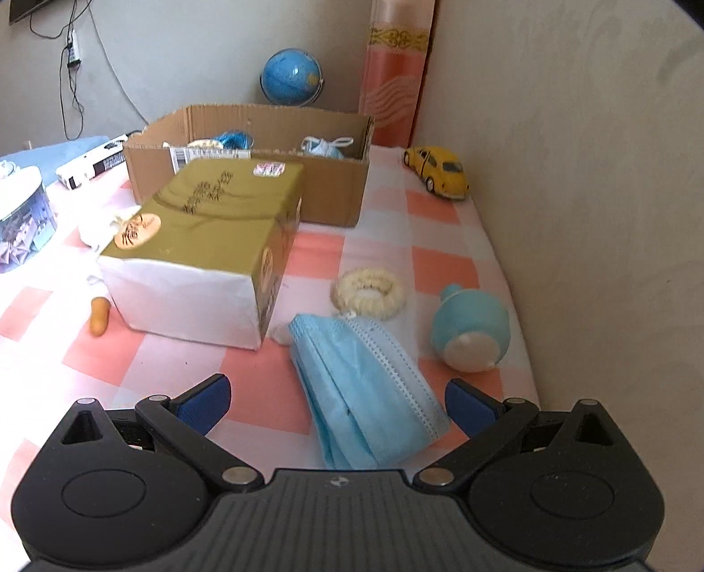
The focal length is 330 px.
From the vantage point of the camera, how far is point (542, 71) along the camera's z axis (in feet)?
0.704

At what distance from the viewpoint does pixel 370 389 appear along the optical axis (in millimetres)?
141

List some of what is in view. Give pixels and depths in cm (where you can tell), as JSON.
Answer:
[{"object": "gold tissue pack", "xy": [208, 245], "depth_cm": 15.5}, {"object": "orange earplug", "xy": [99, 321], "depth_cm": 16.8}, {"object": "fuzzy cream hair tie", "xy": [369, 292]}, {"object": "cardboard box", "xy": [243, 182], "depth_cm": 20.4}, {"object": "teal puff bottle", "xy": [470, 329], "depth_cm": 16.5}, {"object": "folded blue face mask", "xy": [364, 389], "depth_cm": 14.1}]

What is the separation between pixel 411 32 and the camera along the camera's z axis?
625 mm

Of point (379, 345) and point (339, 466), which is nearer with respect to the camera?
point (339, 466)

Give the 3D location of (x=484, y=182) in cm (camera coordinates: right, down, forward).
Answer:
(14.9, -11.7, 34.3)

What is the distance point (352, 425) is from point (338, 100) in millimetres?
1246

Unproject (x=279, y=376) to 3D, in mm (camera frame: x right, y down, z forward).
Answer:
(-40, 49, 174)

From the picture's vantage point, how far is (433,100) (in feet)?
2.052

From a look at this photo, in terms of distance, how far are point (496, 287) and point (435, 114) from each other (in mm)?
495

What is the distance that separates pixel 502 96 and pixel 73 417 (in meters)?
0.418

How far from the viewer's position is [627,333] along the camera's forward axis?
12.6 cm

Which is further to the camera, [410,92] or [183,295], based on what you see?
[410,92]

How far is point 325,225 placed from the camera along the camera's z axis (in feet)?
0.938

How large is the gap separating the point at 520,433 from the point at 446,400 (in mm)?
68

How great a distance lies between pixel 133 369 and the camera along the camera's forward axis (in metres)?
0.160

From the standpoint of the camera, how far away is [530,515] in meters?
0.039

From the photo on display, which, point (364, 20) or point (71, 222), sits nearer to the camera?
point (71, 222)
